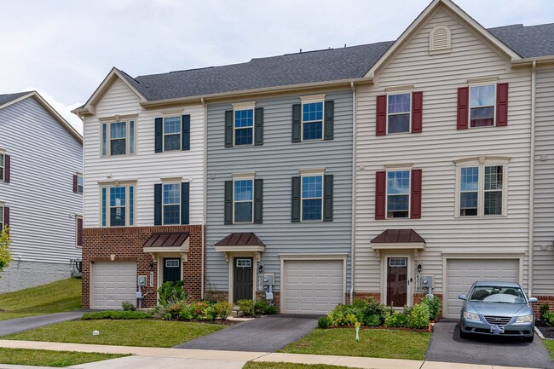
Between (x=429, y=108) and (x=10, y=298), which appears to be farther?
(x=10, y=298)

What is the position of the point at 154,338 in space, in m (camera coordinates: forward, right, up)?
(15.55, -3.50, -4.41)

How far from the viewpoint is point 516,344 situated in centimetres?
1412

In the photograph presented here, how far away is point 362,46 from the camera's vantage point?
2508cm

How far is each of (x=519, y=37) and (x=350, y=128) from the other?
7.92m

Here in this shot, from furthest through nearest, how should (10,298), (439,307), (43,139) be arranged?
1. (43,139)
2. (10,298)
3. (439,307)

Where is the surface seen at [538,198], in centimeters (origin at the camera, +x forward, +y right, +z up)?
(1891, 908, -47)

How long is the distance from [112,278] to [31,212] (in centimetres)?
993

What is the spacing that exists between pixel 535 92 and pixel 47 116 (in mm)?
27265

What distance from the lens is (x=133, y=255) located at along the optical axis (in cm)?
2406

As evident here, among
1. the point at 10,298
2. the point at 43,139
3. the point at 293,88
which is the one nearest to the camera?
the point at 293,88

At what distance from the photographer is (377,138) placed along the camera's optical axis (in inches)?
828

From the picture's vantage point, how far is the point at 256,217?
22.5 metres

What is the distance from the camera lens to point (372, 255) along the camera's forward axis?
20656 millimetres

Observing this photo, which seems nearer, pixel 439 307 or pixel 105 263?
pixel 439 307

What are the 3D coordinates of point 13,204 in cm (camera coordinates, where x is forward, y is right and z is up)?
(3002, -1456, -113)

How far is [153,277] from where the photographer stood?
23578 millimetres

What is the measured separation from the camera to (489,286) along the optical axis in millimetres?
16094

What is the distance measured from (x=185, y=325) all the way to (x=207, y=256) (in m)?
5.72

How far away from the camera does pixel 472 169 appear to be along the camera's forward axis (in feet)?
65.0

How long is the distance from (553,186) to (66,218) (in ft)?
91.1

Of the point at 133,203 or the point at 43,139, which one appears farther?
the point at 43,139

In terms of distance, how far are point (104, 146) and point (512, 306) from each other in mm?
18467
